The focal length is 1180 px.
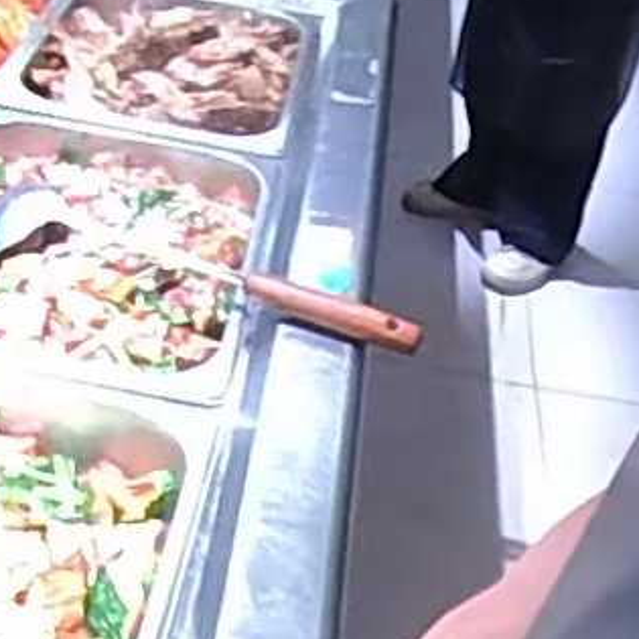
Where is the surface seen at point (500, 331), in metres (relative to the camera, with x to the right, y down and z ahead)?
(0.339, 0.022, 2.255)

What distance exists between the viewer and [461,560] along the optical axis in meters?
2.07

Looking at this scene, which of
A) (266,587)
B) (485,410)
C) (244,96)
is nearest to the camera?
(266,587)

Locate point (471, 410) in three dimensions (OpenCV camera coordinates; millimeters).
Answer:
(276, 165, 2184)

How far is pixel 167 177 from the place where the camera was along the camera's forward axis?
979mm

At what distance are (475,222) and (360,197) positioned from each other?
1.55 m

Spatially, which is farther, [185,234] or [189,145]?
[189,145]

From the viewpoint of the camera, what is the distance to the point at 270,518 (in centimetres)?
65.6

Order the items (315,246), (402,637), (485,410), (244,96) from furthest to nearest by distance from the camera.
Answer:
(485,410) → (402,637) → (244,96) → (315,246)

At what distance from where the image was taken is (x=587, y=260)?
2379 millimetres

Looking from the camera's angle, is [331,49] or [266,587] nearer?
[266,587]

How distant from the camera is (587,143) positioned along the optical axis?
2367 mm

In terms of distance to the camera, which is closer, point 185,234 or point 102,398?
point 102,398

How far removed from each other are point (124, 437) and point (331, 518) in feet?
0.48

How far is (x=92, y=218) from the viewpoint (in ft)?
2.84

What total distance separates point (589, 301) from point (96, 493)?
1.74m

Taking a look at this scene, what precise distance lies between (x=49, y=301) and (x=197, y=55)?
0.40 m

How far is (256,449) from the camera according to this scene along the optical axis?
0.69m

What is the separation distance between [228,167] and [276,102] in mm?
154

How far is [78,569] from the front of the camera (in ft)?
2.08

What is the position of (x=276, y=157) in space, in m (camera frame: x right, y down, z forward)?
(-0.037, -0.142, 1.023)

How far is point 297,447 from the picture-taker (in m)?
0.71

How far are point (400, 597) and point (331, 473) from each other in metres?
1.36
